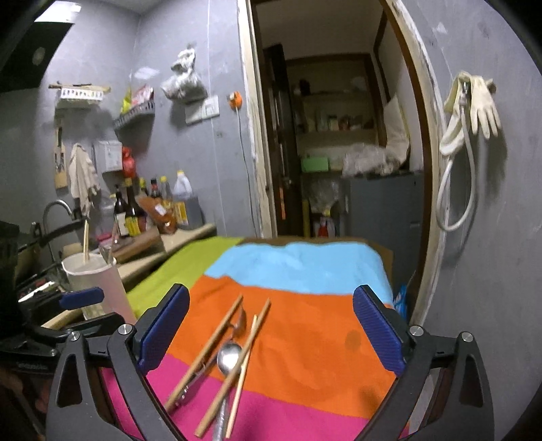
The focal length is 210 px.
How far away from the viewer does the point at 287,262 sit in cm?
43.0

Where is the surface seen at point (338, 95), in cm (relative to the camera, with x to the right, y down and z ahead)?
(67.2, -126.4, 164.0)

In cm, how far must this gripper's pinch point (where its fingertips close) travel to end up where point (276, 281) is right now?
25.3

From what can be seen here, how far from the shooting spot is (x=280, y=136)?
1.42 m

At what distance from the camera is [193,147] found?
2.700ft

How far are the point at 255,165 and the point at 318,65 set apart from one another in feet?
5.60

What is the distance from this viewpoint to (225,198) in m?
0.85

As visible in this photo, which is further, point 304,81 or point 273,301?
point 304,81

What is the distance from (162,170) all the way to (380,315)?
3.454 ft

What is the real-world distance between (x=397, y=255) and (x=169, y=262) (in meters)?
1.15

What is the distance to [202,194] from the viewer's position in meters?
0.88

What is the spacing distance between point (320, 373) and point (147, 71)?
140.0cm

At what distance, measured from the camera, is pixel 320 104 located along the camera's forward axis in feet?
5.69

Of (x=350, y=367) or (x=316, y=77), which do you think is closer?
(x=350, y=367)

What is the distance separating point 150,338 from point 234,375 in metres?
0.17

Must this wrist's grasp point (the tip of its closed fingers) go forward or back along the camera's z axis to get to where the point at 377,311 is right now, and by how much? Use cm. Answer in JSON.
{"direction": "back", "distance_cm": 5.0}

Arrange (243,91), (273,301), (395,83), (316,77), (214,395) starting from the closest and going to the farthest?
(214,395), (273,301), (243,91), (395,83), (316,77)

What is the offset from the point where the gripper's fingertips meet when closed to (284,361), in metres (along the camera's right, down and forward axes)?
(0.016, 0.120, 0.076)

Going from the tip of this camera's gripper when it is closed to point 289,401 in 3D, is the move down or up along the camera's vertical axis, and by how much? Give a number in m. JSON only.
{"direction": "down", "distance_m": 0.134}

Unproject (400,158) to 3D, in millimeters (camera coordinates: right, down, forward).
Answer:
(890, -458, 1151)

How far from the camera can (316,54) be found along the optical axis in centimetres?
150.6

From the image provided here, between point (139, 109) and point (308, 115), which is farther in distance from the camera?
point (308, 115)

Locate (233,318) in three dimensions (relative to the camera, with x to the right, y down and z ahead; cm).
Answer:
(-5.4, 13.9, 29.2)

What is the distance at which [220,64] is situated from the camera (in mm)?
678

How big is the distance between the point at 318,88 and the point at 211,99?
146.4 centimetres

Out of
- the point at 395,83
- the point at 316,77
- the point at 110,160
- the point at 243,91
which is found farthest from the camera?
the point at 316,77

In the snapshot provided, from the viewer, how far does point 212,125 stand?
2.526ft
